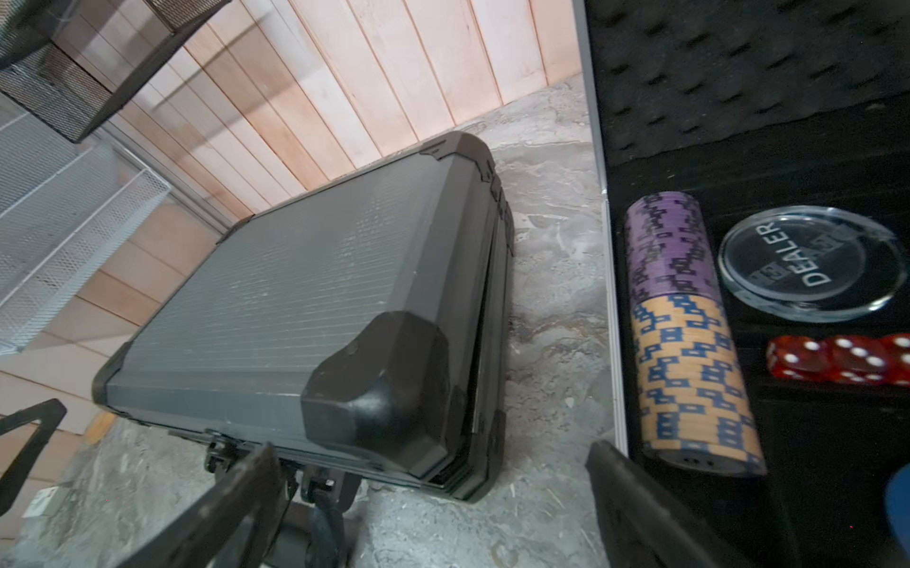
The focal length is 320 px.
Q: Side of the dealer button at column 807, row 261 with respect to the end effector: left or right?
A: Right.
Q: How far must the jaws travel forward to reach the level of the dealer button at column 807, row 261, in mm? Roughly is fine. Write numbers in words.
A: Eighty-four millimetres.
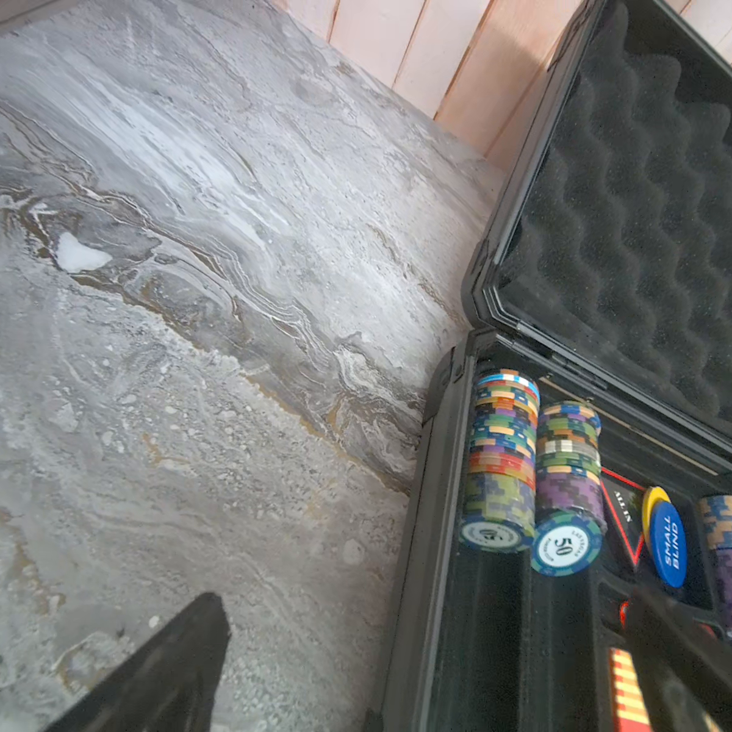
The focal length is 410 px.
Q: Side of the blue disc at column 667, row 545 with respect to the end effector: left or right?
A: Right.
Q: How far must the jaws travel forward to reach the level of the triangle at column 623, row 504, in mm? Roughly is fine. Write numbers in words.
A: One hundred thirty-three millimetres.
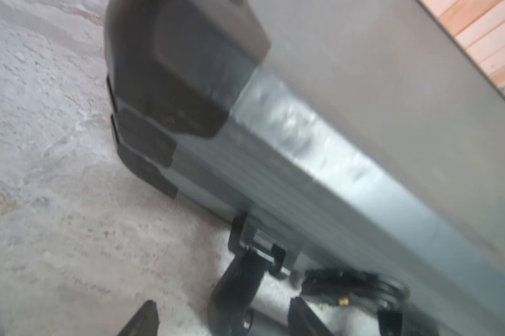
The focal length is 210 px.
Q: How far must the jaws travel forward to reach the level of the handle at column 235, row 289, in mm? Roughly is fine. Write numbers in words.
A: Fifteen millimetres.
